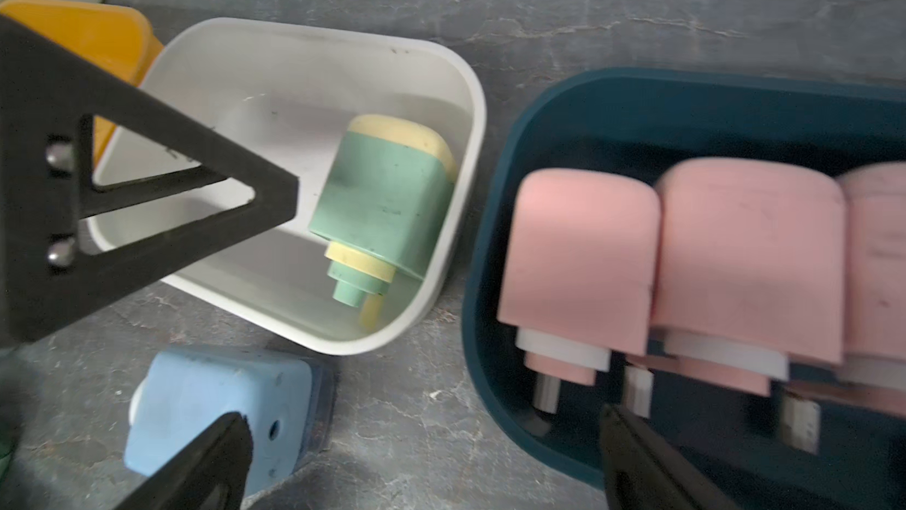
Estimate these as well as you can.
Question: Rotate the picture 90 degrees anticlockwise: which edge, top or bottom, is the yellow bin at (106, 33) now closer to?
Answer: bottom

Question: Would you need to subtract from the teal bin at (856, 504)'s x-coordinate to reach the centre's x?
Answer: yes

